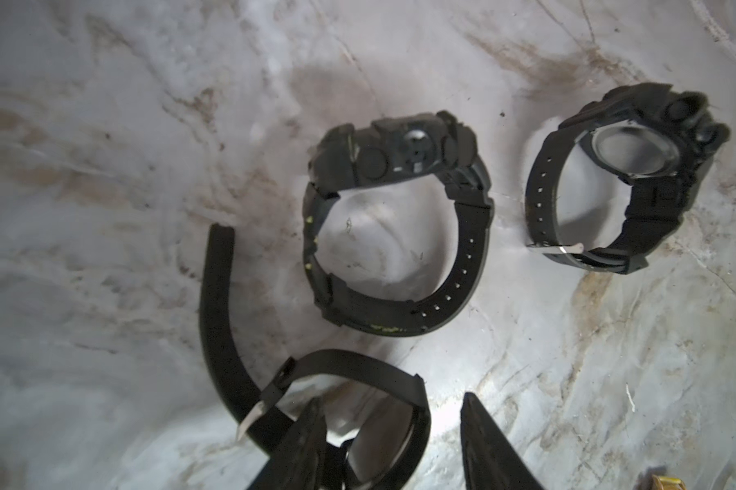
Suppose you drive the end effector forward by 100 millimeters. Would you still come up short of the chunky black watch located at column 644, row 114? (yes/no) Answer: no
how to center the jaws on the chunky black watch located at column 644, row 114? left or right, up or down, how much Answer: right 110 millimeters; up 85 millimeters
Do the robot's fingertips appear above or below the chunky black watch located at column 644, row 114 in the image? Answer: below
